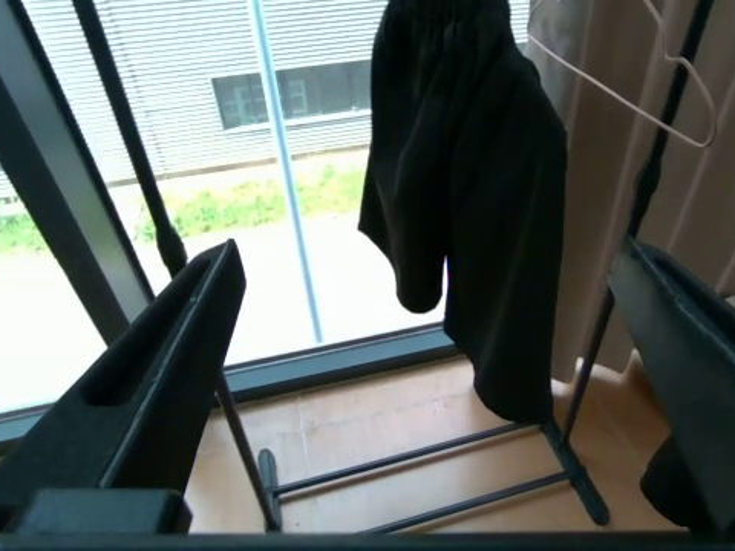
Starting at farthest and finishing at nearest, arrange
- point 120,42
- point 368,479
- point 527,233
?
point 368,479 → point 120,42 → point 527,233

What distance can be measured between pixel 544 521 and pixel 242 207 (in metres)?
1.007

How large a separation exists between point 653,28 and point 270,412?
1.269 m

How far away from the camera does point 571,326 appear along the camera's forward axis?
1.229 meters

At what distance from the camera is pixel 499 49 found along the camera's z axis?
534 millimetres

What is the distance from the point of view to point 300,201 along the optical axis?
46.30 inches

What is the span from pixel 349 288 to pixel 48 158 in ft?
2.471

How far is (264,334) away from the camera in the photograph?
54.39 inches

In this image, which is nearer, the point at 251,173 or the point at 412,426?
the point at 251,173

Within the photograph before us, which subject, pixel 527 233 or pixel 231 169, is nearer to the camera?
pixel 527 233

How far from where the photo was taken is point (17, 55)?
0.792 meters

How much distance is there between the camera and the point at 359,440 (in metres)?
1.356

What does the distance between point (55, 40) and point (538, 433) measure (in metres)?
1.370

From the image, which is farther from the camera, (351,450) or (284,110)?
(351,450)

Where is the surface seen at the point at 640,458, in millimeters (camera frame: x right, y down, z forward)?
(707, 475, 1260)

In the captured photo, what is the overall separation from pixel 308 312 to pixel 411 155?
2.656ft

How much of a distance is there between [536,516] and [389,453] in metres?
0.388

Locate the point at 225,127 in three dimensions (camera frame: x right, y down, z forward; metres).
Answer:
(-0.283, -0.297, 1.020)

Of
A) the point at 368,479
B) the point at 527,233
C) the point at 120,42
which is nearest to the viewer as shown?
the point at 527,233

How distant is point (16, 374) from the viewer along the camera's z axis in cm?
128.1

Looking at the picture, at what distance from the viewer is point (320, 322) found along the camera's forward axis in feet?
4.705

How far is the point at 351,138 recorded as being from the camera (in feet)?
3.643

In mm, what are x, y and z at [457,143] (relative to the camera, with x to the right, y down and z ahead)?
(104, -155, 580)
